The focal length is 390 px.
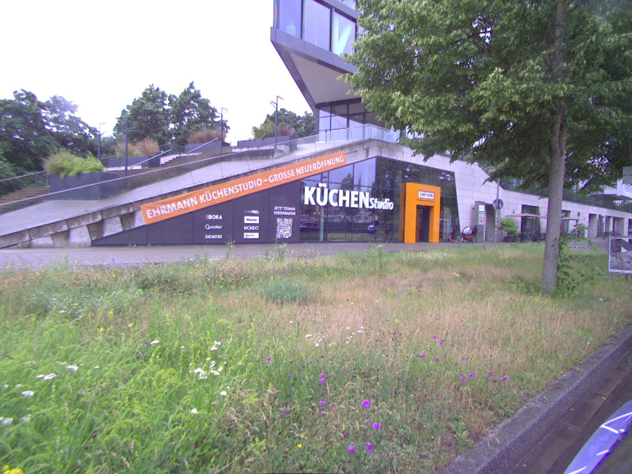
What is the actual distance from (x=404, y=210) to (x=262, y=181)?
11763 millimetres

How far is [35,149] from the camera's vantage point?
3453cm

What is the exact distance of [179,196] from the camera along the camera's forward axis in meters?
16.8

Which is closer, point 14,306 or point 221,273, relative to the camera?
point 14,306

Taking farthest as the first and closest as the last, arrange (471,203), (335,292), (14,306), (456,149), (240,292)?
(471,203)
(456,149)
(335,292)
(240,292)
(14,306)

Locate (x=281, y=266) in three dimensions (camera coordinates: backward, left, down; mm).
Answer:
(-9342, 820, 688)

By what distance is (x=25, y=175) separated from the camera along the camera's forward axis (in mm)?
32960

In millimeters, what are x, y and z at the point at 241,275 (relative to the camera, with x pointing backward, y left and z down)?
(-7715, 1479, 734)

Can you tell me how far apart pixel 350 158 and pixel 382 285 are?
1633 centimetres

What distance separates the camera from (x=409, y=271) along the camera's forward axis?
32.4ft

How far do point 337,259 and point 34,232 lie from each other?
35.7ft

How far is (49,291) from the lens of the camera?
4.98 m

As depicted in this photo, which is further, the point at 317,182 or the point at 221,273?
the point at 317,182

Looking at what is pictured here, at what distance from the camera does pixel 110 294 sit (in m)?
4.58

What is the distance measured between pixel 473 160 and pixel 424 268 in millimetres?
2856

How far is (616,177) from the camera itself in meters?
17.3

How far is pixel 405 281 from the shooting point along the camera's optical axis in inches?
338

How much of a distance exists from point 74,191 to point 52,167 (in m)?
5.28

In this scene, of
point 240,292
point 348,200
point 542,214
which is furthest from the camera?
point 542,214

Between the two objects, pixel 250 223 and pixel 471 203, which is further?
pixel 471 203

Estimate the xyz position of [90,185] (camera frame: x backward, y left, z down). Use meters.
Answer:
(-14.94, 8.84, -1.94)

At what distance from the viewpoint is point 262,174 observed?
1946cm

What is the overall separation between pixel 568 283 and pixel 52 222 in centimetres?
1578
